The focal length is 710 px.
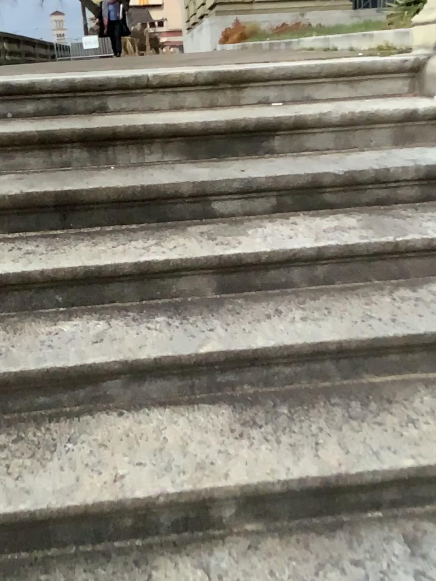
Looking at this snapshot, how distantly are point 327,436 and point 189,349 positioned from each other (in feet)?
1.30

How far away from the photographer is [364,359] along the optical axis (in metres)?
1.77

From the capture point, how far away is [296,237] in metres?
2.03

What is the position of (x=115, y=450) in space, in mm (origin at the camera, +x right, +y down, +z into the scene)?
(-219, 340, 1550)

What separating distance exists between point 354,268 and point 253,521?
827mm

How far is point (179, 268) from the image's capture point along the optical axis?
6.80ft

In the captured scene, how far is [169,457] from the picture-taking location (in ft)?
4.96

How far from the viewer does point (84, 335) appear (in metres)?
1.79

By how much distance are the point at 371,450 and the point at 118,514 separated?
1.77 ft

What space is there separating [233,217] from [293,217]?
0.60 ft

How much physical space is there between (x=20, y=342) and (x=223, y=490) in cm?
64

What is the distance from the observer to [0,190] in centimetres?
220

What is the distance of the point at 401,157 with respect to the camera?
87.8 inches

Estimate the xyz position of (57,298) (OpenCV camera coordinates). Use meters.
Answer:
(-0.44, 0.02, 1.99)

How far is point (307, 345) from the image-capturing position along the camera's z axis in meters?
1.72

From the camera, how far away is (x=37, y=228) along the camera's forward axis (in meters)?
2.15

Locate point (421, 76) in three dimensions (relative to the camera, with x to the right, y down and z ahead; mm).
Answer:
(796, -837, 2721)
